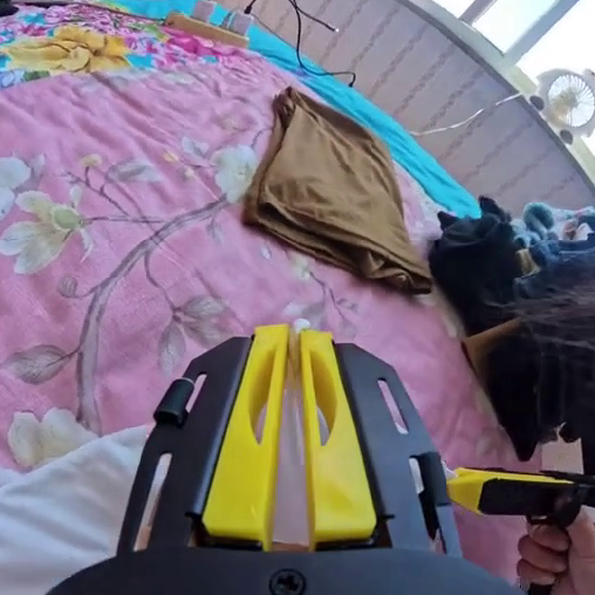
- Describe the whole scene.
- A black and yellow gripper is held over a bed with pink floral bedding, where a folded brown garment lies. A pile of dark and blue clothes is on the right, near a hand holding another black and yellow tool. A patterned wall, a bright window and a small white fan are in the background.
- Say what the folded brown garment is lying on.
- The folded brown garment is lying on the pink floral bedding.
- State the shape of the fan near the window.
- Round
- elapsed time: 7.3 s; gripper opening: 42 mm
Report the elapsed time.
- 7.3 s
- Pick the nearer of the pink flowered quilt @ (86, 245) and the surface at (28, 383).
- the surface at (28, 383)
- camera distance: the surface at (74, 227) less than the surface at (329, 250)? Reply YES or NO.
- YES
